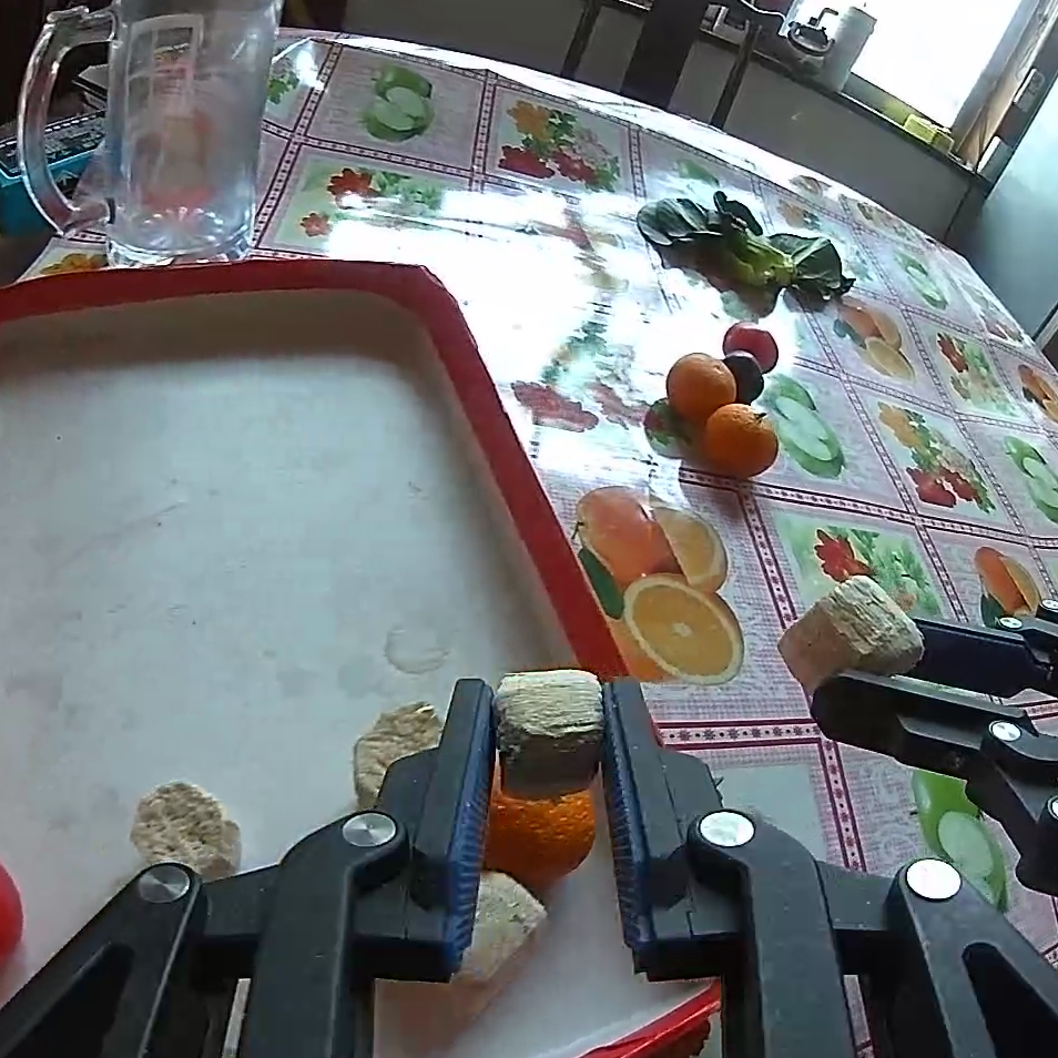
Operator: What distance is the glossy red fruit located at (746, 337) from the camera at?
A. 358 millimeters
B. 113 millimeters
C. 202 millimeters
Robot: A.
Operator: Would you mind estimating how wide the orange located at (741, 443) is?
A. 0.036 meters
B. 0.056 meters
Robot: A.
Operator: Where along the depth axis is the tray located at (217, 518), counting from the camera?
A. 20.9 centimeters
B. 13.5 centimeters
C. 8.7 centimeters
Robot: A.
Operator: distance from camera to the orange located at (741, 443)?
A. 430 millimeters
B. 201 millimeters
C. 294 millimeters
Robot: C.
